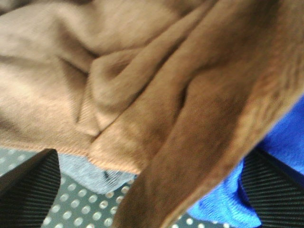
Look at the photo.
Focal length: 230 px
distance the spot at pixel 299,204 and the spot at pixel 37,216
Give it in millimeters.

Approximately 100 millimeters.

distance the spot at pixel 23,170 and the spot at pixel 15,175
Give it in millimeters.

Approximately 4 millimeters.

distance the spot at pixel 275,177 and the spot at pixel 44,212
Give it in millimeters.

Approximately 99 millimeters.

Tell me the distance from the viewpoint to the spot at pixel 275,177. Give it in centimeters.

Approximately 9.3 centimeters.

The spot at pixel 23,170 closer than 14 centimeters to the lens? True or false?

True.

